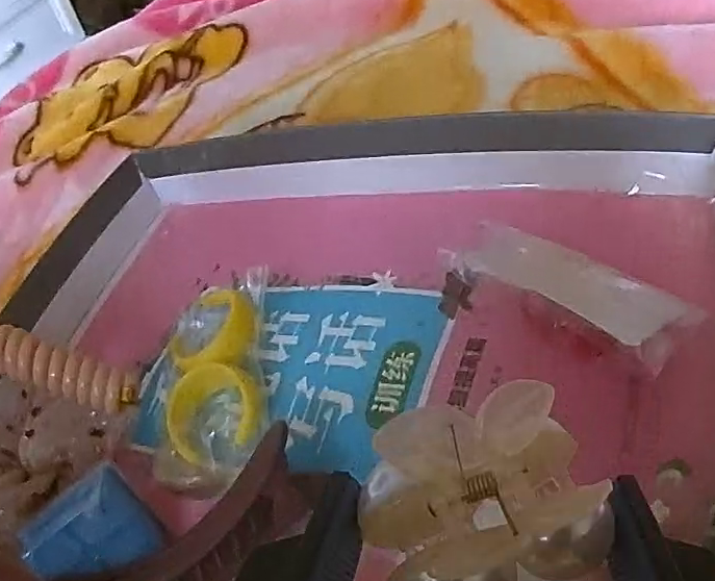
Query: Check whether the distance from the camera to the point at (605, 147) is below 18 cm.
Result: nope
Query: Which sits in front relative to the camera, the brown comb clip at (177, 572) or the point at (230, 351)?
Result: the brown comb clip at (177, 572)
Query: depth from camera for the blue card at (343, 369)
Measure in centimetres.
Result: 22.1 cm
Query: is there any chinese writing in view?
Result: yes, on the blue printed area
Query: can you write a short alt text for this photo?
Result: a gripper reaches toward a pale flower-shaped hair clip among assorted small items in a shallow box on a patterned blanket.
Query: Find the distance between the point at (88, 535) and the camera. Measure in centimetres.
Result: 17.6 cm
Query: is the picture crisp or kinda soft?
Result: it's kinda soft, with fine details looking smeared.
